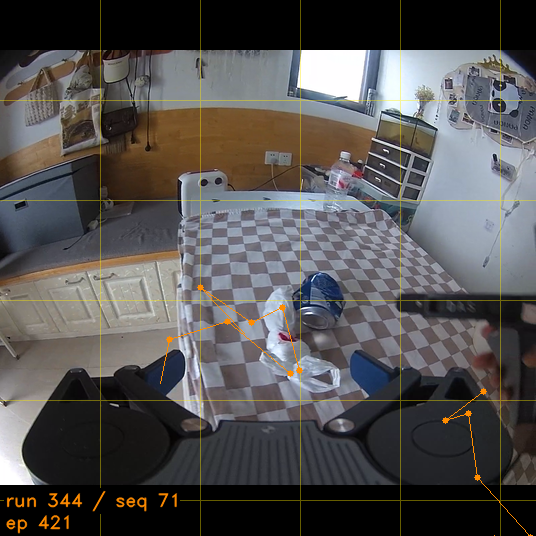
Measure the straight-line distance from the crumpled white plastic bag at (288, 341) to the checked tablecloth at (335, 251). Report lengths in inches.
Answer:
13.4 in
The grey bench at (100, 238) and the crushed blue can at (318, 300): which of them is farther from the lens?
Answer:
the grey bench
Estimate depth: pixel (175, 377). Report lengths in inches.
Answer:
4.9 in
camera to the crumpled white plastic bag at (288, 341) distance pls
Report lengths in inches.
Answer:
12.7 in
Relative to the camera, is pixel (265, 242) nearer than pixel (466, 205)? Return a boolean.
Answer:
true
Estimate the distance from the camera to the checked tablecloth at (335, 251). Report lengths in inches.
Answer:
23.1 in
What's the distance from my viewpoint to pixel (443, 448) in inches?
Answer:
1.6 in
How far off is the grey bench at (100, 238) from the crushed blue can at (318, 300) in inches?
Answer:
40.8 in
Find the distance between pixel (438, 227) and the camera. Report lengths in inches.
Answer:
42.3 in
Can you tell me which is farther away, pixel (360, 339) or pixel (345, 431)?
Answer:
pixel (360, 339)
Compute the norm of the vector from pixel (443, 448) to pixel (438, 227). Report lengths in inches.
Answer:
55.3 in
